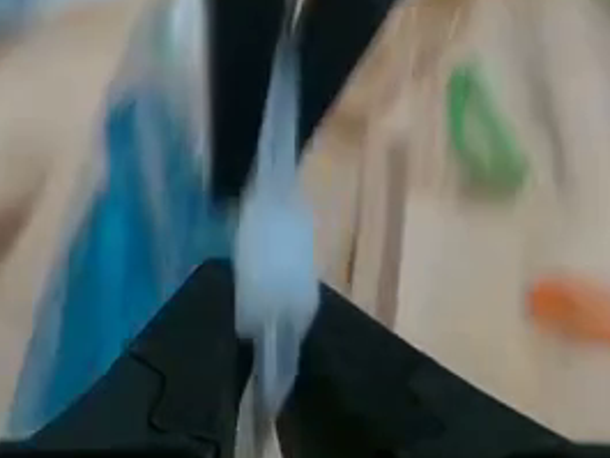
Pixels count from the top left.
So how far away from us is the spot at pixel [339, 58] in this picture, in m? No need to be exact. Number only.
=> 0.12
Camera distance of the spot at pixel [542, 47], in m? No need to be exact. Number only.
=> 0.42
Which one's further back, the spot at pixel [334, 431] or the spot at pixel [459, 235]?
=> spot at pixel [459, 235]
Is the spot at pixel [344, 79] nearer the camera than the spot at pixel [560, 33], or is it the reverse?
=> spot at pixel [344, 79]
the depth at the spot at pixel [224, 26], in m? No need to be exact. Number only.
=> 0.11
